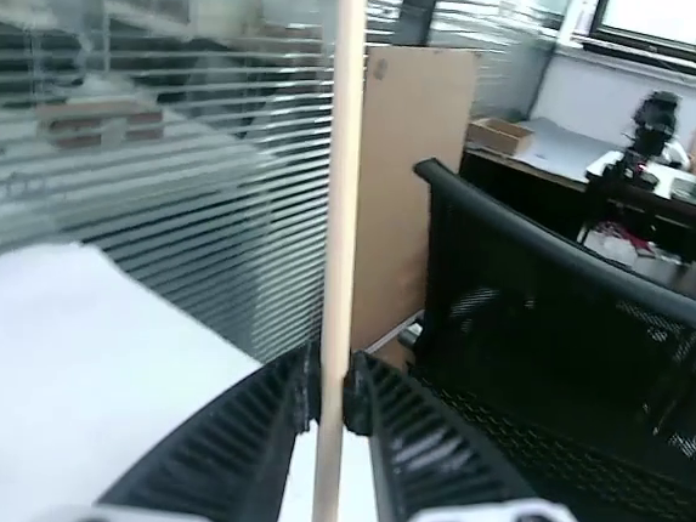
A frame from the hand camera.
The distance from the camera to pixel [210, 251] comes out to 93.4 centimetres.
The segment joining pixel [241, 202] and pixel [89, 102] has a length of 30.6 centimetres.
Of pixel [239, 443] and pixel [72, 329], the more distant from the viewpoint is pixel [72, 329].
